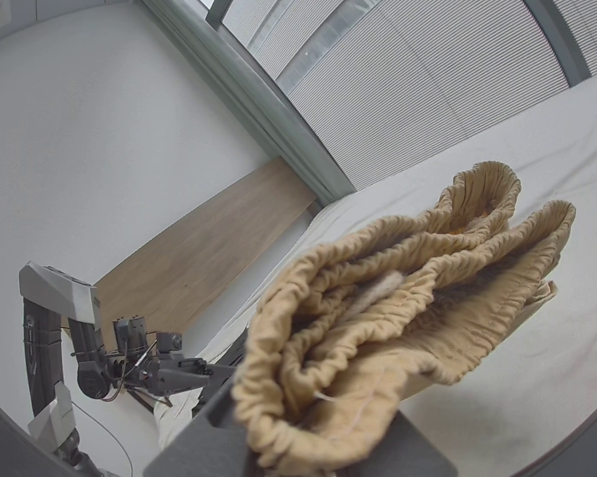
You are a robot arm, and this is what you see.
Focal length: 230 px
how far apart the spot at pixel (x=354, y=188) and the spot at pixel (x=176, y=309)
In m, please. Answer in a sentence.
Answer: Between the spot at pixel (x=354, y=188) and the spot at pixel (x=176, y=309), the distance is 1.168 m.
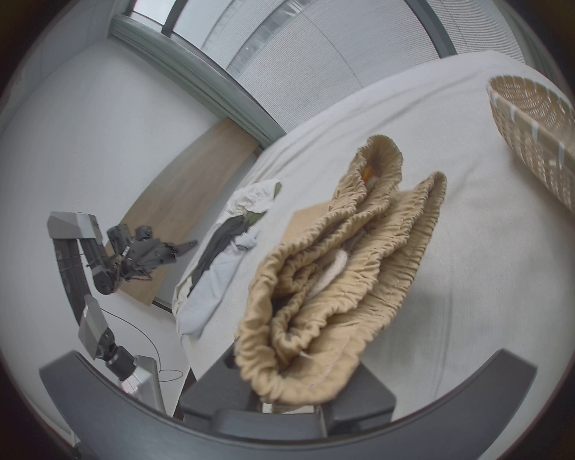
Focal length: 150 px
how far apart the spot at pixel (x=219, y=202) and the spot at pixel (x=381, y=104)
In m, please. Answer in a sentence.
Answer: Between the spot at pixel (x=219, y=202) and the spot at pixel (x=381, y=104), the distance is 1.087 m.
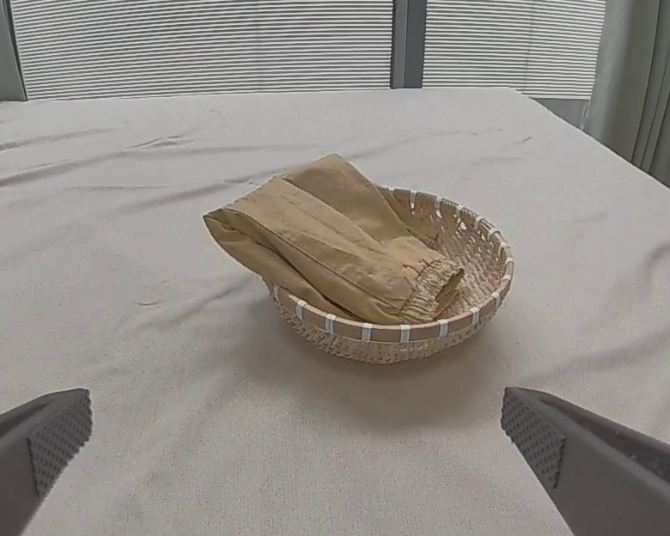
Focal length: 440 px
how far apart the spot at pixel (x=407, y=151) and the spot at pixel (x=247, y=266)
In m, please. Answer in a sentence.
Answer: Between the spot at pixel (x=407, y=151) and the spot at pixel (x=247, y=266), the distance is 0.572 m.
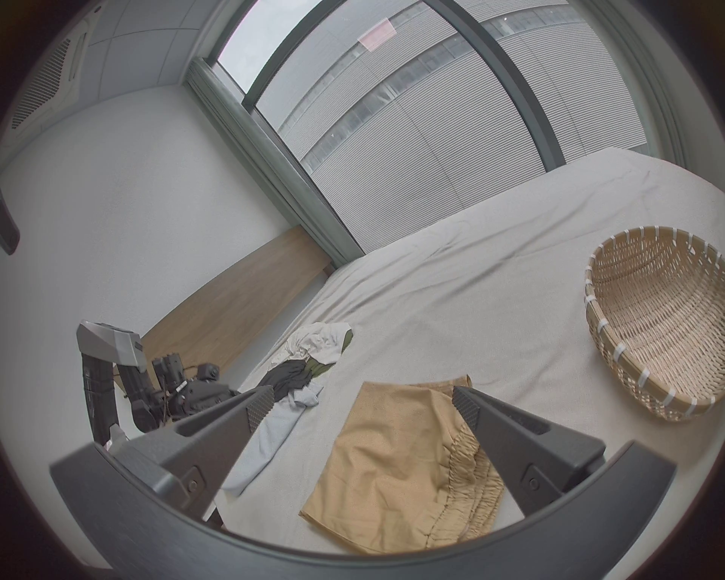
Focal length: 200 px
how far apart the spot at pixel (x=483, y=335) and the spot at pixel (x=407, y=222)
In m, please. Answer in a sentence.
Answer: Between the spot at pixel (x=483, y=335) and the spot at pixel (x=407, y=222), the distance is 1.081 m.
